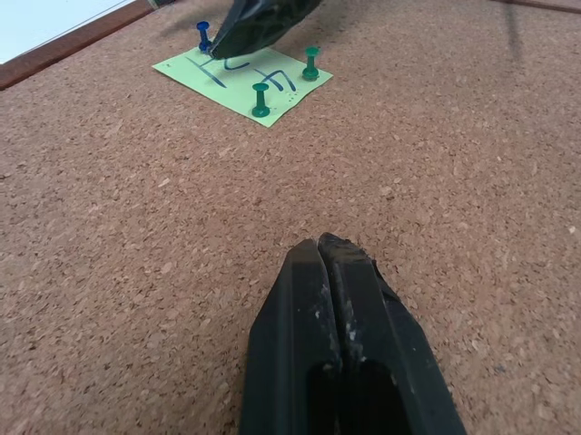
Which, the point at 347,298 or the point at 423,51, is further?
the point at 423,51

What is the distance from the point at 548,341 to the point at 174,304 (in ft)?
0.324

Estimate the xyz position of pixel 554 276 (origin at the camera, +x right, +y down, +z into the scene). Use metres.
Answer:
(0.076, 0.017, 0.101)

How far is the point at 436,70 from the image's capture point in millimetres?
170

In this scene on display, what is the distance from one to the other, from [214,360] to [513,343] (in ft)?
0.249

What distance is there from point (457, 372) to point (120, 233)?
0.104 metres

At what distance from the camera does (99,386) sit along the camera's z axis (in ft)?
0.277

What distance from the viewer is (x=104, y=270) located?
104 millimetres

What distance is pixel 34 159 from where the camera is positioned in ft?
0.437

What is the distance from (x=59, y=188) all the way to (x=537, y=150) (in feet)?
0.584

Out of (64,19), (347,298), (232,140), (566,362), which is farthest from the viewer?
(64,19)

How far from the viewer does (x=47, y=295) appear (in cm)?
9.9

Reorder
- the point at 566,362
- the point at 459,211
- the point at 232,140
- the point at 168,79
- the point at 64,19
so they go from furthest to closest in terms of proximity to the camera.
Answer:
1. the point at 64,19
2. the point at 168,79
3. the point at 232,140
4. the point at 459,211
5. the point at 566,362

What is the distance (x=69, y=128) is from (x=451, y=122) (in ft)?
0.518

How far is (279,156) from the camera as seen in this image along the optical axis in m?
0.133

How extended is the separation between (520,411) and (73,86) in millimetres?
207

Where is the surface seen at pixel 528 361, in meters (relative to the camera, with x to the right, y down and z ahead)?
(0.059, 0.035, 0.087)

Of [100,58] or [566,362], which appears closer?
[566,362]

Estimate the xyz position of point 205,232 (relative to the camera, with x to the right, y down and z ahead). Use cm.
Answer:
(-2.6, 0.4, 11.2)

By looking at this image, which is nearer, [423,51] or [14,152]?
[14,152]

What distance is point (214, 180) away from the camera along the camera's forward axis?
0.126 metres

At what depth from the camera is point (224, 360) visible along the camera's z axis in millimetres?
88

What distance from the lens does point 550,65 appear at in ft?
0.567
